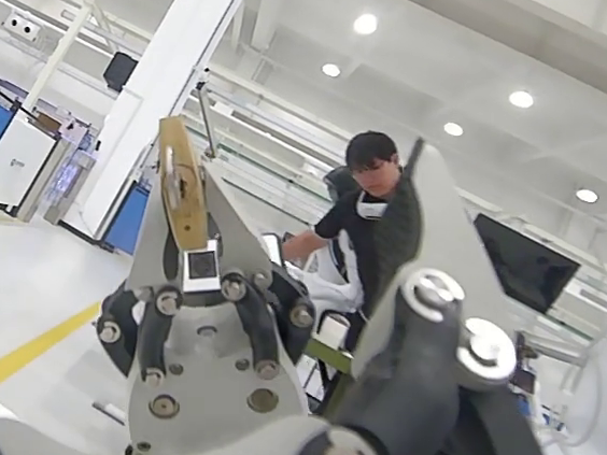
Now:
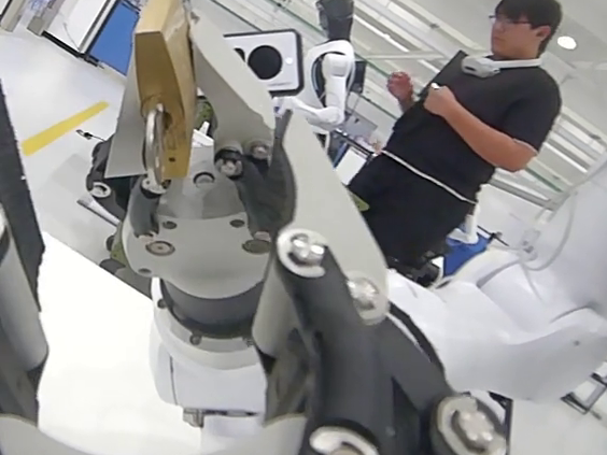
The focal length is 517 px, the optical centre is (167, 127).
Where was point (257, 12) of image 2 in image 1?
[270, 189]
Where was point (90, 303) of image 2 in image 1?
out of view
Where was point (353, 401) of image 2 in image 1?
on the gripper
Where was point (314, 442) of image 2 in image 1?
on the gripper
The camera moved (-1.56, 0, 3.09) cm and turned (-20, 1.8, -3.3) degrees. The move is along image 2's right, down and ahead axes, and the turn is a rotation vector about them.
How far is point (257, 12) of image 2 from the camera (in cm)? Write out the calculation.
In image 1: (270, 189)
Lens distortion: small
Corrected for the turn = (270, 189) rotated by (20, -1.8, 3.3) degrees = (256, 12)
Disparity in x = 256 - 257 = -1 px, too small to triangulate
Depth ~ 705.0 cm
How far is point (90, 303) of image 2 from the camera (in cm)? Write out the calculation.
In image 1: out of view, so can't triangulate
Depth ~ 57.5 cm
